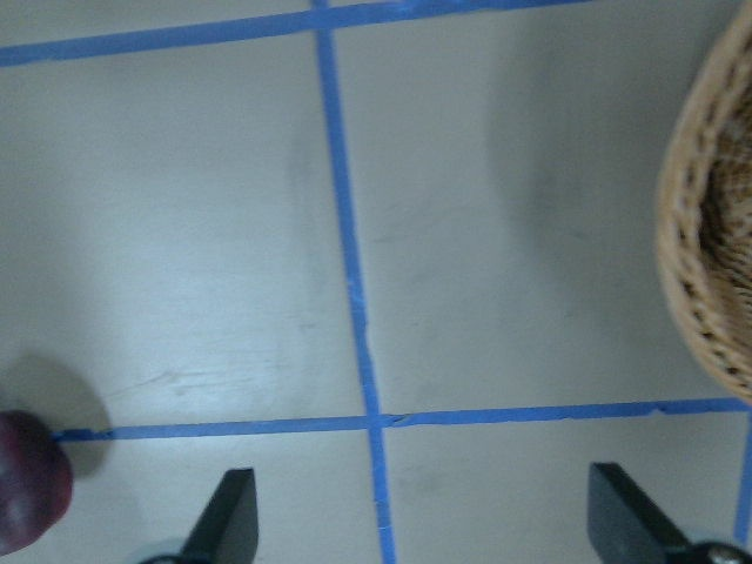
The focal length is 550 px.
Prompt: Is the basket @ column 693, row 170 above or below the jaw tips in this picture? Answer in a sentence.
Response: In the picture, the basket @ column 693, row 170 is above the jaw tips.

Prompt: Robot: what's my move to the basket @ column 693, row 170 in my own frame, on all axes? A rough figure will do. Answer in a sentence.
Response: Move the gripper 12 cm right, 10 cm up and 7 cm forward.

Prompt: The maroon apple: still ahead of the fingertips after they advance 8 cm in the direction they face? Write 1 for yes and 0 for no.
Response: 1

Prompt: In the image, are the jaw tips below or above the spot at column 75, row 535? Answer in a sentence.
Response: In the image, the jaw tips are above the spot at column 75, row 535.

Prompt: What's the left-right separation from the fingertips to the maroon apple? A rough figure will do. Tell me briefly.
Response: Roughly 22 cm left for the maroon apple.

